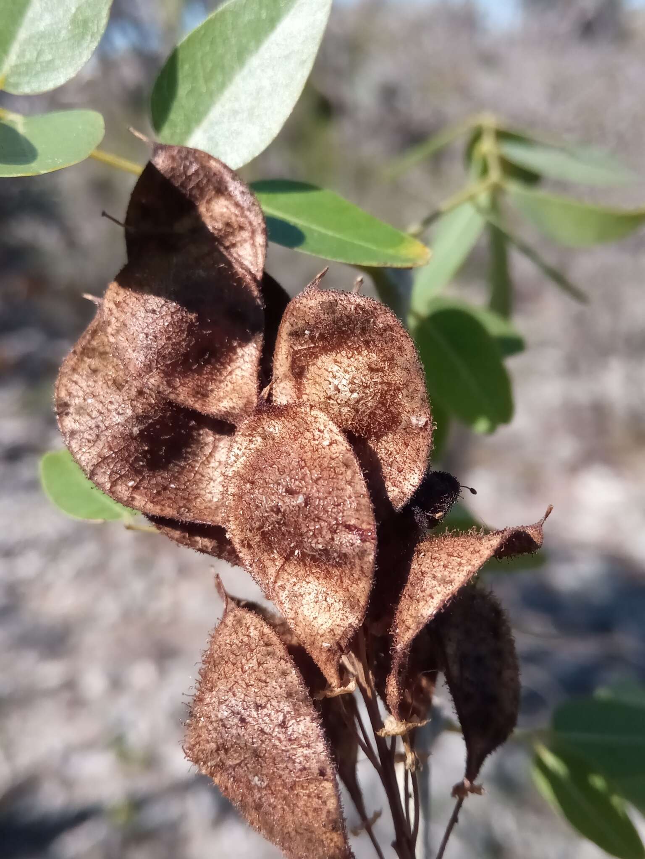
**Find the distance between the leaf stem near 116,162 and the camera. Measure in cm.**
Roughly 9.8 cm from the viewpoint.

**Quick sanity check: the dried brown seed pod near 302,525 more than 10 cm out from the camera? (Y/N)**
N

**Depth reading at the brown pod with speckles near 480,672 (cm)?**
Looks like 8.4 cm.

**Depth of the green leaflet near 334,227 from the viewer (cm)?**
The depth is 9.7 cm.

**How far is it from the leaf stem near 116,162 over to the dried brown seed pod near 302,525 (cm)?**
Around 4.7 cm.

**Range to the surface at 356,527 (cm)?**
Maybe 7.5 cm.

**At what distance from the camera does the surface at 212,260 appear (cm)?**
Approximately 8.2 cm.

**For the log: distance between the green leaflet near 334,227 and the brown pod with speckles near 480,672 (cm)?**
I'd say 4.7 cm.

